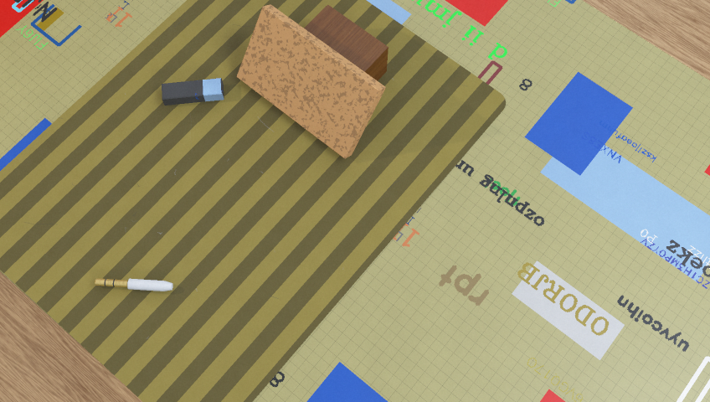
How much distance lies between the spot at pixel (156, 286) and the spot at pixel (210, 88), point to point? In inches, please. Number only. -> 7.8
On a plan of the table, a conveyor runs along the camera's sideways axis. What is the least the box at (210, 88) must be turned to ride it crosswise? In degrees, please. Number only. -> 83
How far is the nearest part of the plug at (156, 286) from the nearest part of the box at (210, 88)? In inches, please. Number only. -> 6.9
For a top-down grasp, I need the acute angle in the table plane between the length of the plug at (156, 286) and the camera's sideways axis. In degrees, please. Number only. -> 4
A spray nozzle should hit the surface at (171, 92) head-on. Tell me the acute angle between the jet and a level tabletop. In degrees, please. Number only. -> 90
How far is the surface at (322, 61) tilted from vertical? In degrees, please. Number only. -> 37
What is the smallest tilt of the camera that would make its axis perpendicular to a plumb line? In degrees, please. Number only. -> 68
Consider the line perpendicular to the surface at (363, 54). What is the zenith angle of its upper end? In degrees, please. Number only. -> 0
